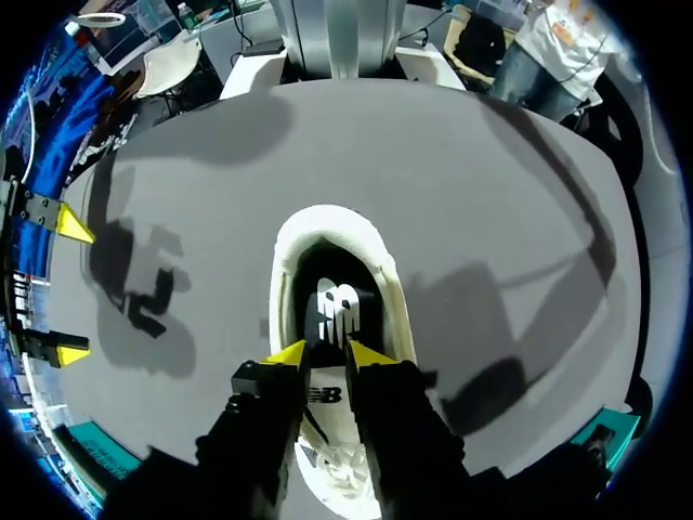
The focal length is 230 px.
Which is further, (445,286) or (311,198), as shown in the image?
(311,198)

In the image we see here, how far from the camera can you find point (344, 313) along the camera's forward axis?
0.469ft

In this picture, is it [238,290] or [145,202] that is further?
[145,202]

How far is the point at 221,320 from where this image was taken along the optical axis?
0.661ft

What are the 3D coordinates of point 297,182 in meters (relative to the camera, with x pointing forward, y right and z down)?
(0.224, -0.043, -0.079)

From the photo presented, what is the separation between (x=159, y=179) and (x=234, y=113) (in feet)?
0.468

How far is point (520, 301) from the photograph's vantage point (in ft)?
0.625

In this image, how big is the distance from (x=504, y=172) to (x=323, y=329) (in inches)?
10.96

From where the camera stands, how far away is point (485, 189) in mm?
216

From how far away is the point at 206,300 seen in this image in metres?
0.206

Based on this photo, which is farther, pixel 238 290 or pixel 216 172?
pixel 216 172

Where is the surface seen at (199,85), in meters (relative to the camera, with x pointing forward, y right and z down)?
(1.076, -1.023, -1.282)

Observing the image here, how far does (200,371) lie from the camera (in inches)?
7.55

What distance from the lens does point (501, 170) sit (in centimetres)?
21.9

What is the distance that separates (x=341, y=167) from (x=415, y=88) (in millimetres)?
186

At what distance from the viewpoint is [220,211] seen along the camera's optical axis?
0.223 metres

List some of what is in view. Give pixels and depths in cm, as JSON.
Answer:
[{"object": "insole", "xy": [338, 304], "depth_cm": 14.5}]

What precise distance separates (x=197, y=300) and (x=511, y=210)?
36.6 cm
